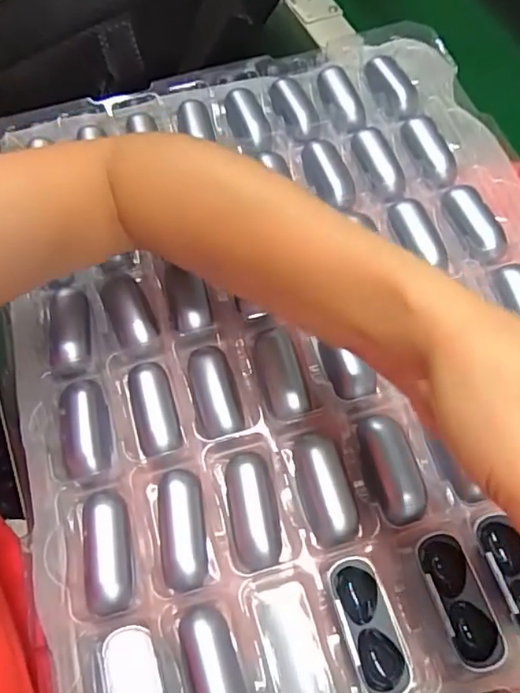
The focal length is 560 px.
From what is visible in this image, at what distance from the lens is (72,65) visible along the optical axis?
0.471 metres

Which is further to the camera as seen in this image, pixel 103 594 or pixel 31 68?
pixel 31 68

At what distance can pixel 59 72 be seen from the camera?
469 mm

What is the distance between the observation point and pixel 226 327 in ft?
1.120

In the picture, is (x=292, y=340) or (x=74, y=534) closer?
(x=74, y=534)

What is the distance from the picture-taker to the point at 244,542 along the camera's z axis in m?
0.276

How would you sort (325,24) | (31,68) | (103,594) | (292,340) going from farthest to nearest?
(325,24)
(31,68)
(292,340)
(103,594)

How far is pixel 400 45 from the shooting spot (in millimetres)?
450

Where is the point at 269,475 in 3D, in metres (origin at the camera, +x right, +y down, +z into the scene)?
(0.005, 0.068, 0.291)

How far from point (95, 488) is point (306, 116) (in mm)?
288

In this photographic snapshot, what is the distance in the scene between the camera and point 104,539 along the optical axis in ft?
0.904

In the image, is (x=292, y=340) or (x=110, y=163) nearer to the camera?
(x=110, y=163)

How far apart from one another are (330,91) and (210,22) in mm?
140

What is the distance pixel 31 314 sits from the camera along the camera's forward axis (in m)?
0.354

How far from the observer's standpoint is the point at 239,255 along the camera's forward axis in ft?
0.851

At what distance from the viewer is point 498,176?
1.232 feet

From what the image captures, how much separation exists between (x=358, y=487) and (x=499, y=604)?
8.2 cm

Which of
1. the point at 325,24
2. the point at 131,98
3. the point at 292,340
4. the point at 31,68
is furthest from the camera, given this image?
the point at 325,24

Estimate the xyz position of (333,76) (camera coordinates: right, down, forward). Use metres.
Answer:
(0.055, -0.200, 0.435)

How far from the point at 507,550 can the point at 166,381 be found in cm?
19.9

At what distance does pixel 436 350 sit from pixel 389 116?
1.003 feet

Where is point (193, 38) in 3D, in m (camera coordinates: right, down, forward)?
(-0.058, -0.267, 0.510)

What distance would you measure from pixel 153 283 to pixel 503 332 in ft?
0.847
